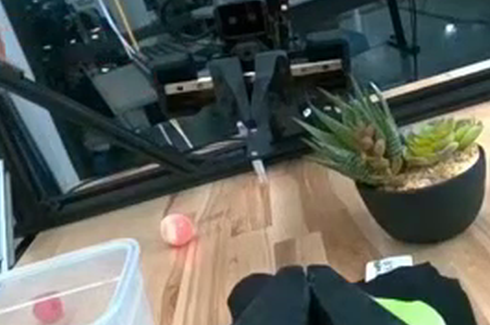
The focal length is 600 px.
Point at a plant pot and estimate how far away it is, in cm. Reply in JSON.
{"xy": [424, 215], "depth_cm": 45.1}
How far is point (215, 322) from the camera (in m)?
0.460
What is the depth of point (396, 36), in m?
3.508
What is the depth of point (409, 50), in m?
3.527
